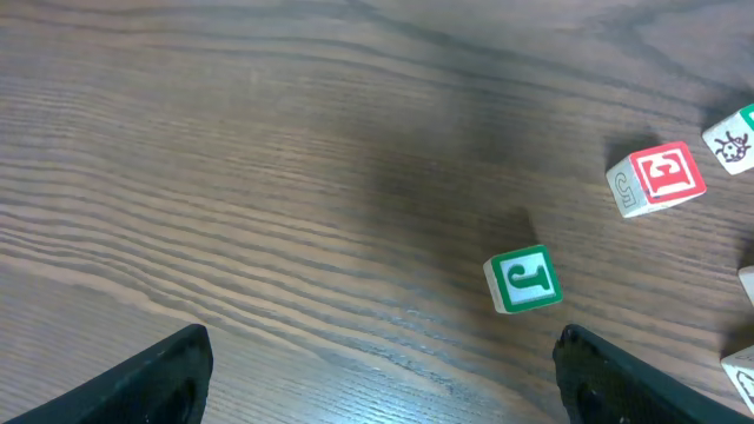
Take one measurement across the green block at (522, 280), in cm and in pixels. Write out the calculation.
Real span ≈ 2.9 cm
Edges: (514, 251), (530, 308)
Span in pixels = sqrt((530 - 514)^2 + (308 - 251)^2) = 59 px
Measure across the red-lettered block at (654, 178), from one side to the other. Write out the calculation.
Real span ≈ 3.3 cm
Edges: (643, 150), (666, 208)
Span in pixels = sqrt((666 - 643)^2 + (208 - 150)^2) = 62 px
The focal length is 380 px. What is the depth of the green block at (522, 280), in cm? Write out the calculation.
Depth = focal length * real span / span in pixels = 380 * 2.9 / 59 = 18.7 cm
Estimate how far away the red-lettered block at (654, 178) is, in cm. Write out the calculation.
Depth = focal length * real span / span in pixels = 380 * 3.3 / 62 = 20.2 cm
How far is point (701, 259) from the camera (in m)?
0.215
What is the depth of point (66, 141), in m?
0.290
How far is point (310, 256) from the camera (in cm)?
24.5
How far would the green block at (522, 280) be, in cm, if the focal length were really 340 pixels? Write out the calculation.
Depth = focal length * real span / span in pixels = 340 * 2.9 / 59 = 16.7 cm
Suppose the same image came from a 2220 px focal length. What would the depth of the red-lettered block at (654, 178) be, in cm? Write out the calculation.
Depth = focal length * real span / span in pixels = 2220 * 3.3 / 62 = 118.2 cm
